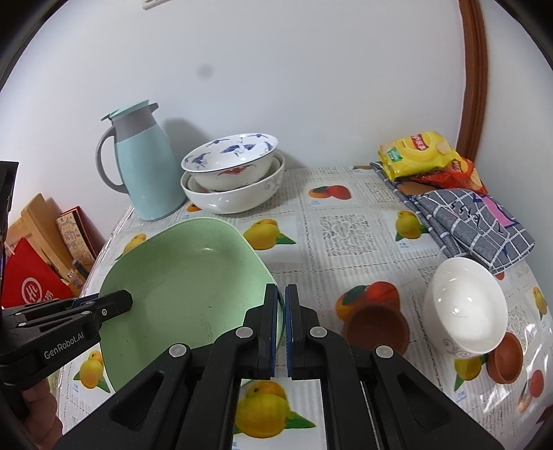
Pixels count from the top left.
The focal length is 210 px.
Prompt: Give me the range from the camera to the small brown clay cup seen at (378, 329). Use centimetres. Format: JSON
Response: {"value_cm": 19.2}

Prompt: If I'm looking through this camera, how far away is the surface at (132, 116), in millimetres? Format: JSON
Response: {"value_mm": 264}

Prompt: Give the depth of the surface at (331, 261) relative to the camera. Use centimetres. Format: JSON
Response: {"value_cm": 28.2}

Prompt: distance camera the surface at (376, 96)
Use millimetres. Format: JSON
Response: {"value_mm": 388}

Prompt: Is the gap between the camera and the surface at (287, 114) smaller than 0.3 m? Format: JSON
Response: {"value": false}

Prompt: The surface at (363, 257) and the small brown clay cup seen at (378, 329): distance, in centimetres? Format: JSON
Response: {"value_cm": 11.3}

